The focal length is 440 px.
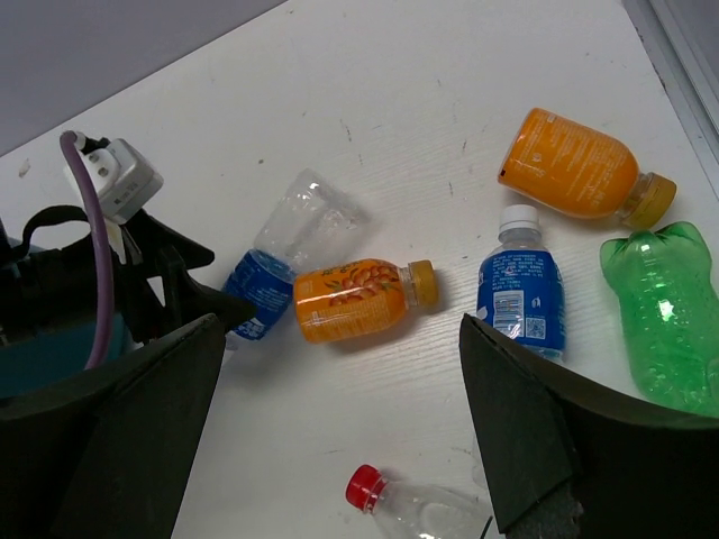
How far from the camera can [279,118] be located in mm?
517

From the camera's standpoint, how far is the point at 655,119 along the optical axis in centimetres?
35.7

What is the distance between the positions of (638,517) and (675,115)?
1.320 feet

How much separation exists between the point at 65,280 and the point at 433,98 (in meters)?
0.361

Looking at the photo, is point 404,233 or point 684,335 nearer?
point 684,335

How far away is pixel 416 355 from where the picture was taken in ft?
1.270

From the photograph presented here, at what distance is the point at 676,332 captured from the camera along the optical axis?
27.9 cm

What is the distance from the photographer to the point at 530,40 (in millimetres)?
417

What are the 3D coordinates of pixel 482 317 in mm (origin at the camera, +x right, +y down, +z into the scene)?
(90, 30, 322)

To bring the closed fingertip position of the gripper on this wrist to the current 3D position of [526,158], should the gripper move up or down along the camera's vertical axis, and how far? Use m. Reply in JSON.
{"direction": "up", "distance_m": 0.103}

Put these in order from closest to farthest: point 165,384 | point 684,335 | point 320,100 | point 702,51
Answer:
1. point 165,384
2. point 684,335
3. point 702,51
4. point 320,100

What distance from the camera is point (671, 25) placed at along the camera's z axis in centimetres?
38.1

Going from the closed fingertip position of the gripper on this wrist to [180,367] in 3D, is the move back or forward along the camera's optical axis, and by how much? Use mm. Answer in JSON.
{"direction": "back", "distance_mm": 34}

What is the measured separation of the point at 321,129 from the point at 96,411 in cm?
45.0

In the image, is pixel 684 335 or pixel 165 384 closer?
pixel 165 384

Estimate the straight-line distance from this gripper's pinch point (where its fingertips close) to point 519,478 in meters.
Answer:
0.074

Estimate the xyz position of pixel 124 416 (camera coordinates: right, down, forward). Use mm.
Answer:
(-48, 28, 88)

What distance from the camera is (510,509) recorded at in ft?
0.329

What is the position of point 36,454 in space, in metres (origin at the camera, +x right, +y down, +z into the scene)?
(-0.048, 0.027, 0.065)

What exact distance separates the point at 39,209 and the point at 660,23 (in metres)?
0.816

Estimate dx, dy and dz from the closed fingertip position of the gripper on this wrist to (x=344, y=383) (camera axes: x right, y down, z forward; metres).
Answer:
(-0.008, 0.082, 0.257)

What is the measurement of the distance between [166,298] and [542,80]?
1.228ft

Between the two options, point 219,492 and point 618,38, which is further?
point 219,492

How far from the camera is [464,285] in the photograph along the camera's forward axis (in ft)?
1.264

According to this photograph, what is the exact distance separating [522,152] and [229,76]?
414 mm

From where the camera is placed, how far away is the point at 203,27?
1.888 feet

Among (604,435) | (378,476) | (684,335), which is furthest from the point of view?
(378,476)
